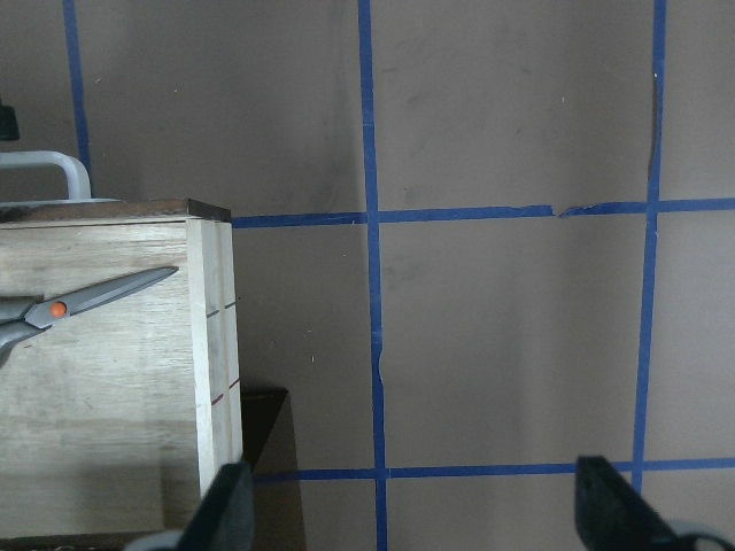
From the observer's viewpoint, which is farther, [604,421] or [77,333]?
[604,421]

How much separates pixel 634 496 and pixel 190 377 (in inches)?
11.77

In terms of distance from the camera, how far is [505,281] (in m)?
0.466

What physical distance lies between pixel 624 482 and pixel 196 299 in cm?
24.1

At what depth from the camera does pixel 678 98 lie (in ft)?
1.428

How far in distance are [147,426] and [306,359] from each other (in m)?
0.155

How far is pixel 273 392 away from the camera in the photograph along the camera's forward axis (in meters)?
0.486

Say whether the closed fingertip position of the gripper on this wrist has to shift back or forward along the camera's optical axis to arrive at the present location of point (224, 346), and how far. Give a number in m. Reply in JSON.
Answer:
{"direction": "forward", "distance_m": 0.177}

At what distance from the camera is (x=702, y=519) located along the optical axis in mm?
501

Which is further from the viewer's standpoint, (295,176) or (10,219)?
(295,176)

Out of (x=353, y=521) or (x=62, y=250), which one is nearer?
(x=62, y=250)

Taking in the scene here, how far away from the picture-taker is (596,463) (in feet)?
0.456

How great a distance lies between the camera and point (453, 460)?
49.6 cm

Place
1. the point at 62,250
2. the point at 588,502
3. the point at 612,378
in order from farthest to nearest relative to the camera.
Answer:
1. the point at 612,378
2. the point at 62,250
3. the point at 588,502

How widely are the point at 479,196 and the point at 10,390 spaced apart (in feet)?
1.244

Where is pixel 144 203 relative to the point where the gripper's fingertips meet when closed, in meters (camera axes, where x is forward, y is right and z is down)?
(0.123, -0.132, -0.097)

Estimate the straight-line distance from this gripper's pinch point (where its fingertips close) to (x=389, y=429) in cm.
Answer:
34.1

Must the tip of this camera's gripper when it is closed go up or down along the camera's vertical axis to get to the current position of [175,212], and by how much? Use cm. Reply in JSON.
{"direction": "up", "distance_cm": 9.2}

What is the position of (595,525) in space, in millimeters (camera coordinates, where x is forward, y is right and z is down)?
(133, 57, 62)

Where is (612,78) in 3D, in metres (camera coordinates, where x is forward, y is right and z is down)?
(0.434, 0.199, -0.162)

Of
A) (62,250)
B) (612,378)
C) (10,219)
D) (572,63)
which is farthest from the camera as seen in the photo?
(612,378)

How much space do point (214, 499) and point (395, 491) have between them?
1.351 ft

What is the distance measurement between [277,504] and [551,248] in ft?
1.007

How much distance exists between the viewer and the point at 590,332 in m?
0.472

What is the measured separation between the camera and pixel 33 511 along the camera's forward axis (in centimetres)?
36.7

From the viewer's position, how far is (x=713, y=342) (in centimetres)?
47.1

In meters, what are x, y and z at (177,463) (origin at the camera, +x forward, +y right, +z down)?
(0.362, -0.130, 0.126)
